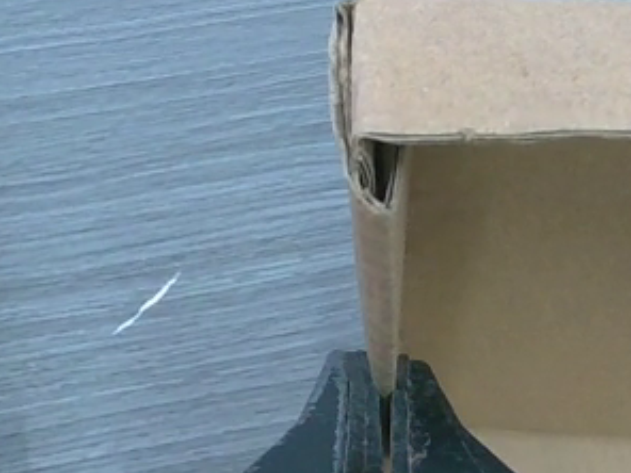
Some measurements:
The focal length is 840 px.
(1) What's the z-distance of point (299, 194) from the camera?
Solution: 0.267 m
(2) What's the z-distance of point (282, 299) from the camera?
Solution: 0.246 m
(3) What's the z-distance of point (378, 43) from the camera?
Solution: 0.111 m
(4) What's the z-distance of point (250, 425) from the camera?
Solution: 0.225 m
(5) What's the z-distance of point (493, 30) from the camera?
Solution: 0.111 m
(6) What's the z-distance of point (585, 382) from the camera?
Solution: 0.190 m
